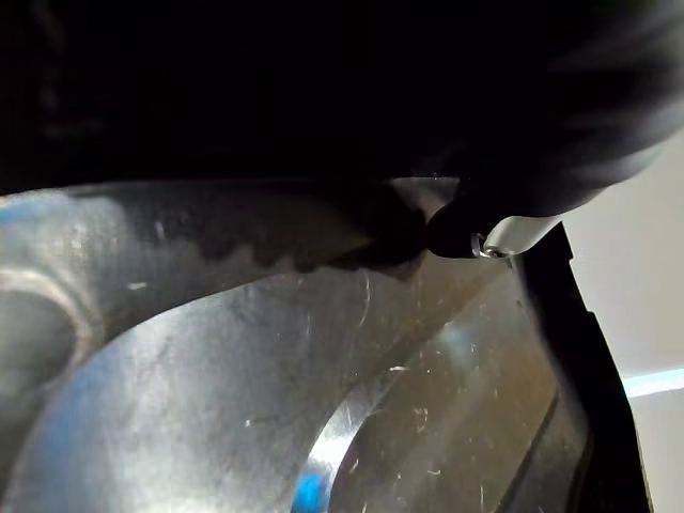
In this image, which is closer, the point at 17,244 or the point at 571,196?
the point at 17,244

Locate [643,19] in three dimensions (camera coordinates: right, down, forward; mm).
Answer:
(46, -38, 49)

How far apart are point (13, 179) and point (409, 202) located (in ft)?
0.350

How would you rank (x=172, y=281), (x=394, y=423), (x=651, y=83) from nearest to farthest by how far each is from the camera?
1. (x=651, y=83)
2. (x=172, y=281)
3. (x=394, y=423)

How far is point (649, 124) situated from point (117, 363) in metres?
0.119

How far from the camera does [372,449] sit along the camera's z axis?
0.096m

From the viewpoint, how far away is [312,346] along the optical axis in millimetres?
91

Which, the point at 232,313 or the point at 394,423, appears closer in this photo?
the point at 232,313

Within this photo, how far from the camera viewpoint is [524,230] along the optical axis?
4.10 inches

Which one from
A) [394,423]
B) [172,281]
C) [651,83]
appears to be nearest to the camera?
[651,83]

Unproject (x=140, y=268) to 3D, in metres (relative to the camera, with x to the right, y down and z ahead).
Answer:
(-0.048, 0.000, 0.074)

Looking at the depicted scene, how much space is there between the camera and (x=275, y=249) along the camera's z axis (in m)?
0.091

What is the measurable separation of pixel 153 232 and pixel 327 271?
46 mm

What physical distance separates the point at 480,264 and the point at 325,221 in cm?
8.9

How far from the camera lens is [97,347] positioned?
6.9 cm

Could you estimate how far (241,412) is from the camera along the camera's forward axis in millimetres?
76

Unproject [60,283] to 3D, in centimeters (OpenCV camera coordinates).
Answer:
(-6.0, 0.4, 6.7)

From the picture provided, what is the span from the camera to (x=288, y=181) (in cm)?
9.9

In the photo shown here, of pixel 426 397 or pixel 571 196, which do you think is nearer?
pixel 571 196

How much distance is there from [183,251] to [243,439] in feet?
0.154

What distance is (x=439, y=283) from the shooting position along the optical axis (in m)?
0.130

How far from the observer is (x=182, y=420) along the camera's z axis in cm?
6.9

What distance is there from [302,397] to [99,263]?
5.7 cm
